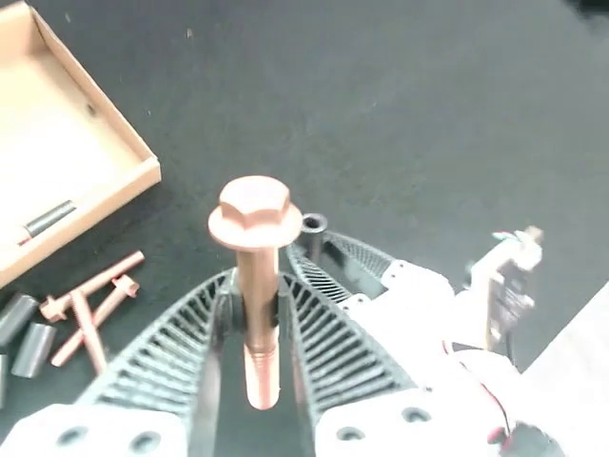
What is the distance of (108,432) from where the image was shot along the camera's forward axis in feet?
0.234

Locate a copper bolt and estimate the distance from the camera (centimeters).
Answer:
[251, 215], 10.2 centimeters

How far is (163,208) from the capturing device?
360mm

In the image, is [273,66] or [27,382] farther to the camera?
[273,66]

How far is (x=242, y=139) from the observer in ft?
1.299

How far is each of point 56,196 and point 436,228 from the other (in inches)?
13.22

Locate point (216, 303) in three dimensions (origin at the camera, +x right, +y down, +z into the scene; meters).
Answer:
(-0.021, 0.022, 0.114)

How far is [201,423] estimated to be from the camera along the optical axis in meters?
0.085

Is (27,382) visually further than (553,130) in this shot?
No

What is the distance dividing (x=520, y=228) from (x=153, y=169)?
363mm

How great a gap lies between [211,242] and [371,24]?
0.983 ft

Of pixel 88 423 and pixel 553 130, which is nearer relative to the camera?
pixel 88 423

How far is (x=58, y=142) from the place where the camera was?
0.350m

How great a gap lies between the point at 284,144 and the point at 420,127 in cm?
15.0

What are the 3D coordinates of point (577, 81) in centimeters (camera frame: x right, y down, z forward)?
(34.8, -17.3, 53.5)

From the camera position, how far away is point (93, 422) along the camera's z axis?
0.239ft

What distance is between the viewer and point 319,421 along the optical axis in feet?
0.249

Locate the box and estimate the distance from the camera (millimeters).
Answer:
(70,157), 349 millimeters

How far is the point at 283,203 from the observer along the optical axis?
104 mm
